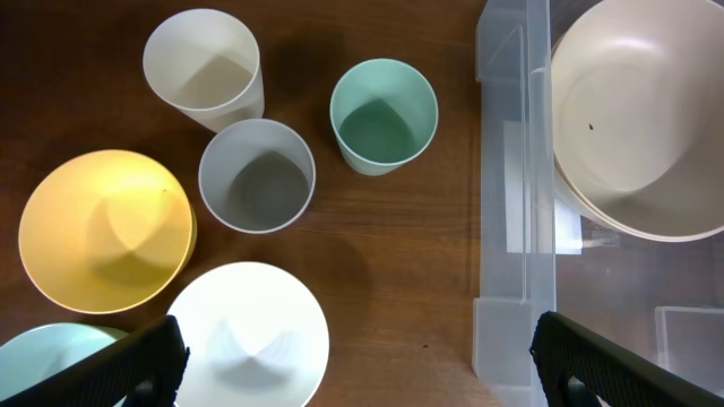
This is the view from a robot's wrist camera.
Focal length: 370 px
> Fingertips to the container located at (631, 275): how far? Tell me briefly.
The gap from the gripper tips to the container located at (631, 275) is around 35.1cm.
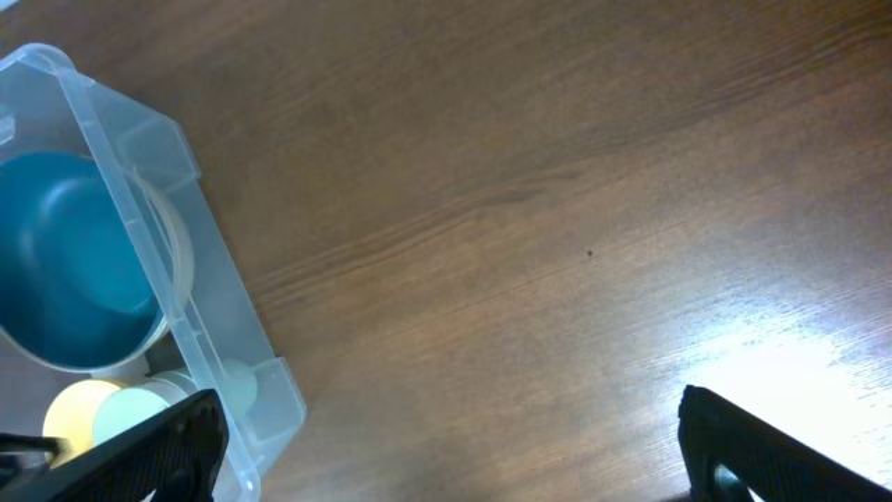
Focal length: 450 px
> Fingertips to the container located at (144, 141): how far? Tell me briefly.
The gap from the gripper tips to the container located at (144, 141) is around 43.0cm.
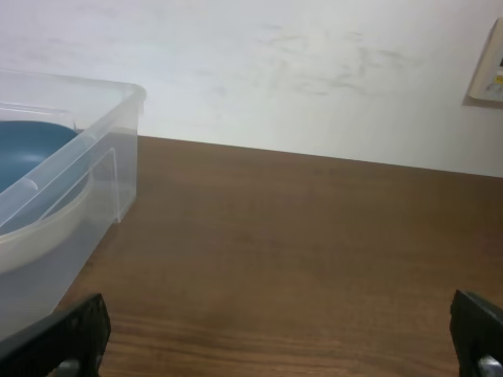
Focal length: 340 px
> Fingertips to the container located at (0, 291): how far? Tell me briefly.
The gap from the gripper tips to the container located at (0, 291) is around 19.8cm.
